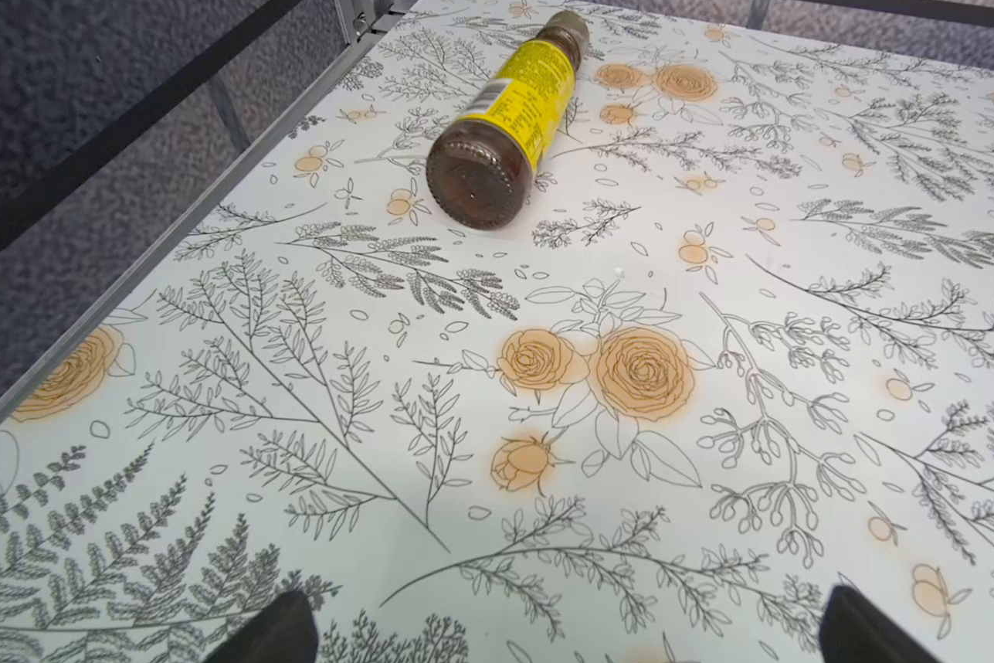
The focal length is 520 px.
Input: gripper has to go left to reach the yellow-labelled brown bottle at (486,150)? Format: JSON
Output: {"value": true}
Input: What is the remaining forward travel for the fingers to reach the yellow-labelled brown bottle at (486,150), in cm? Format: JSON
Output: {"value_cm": 15.0}
